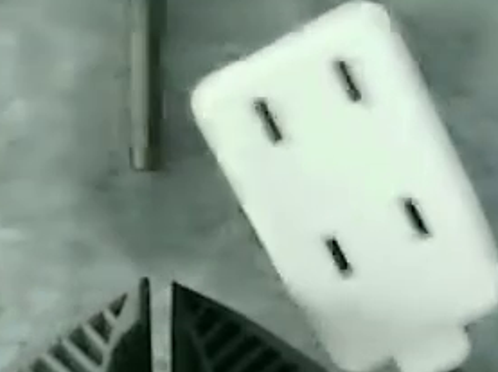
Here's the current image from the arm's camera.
[request] Looking at this photo, what's the depth of the white two-prong plug at (328,139), in cm? Just the number.
[reply] 11.1
[request] More than 7 centimetres wide: is that true of the white two-prong plug at (328,139)?
[reply] No.
[request] How long would the white two-prong plug at (328,139) be if I held it up to a ruler, in cm? Just the number.
[reply] 5.6
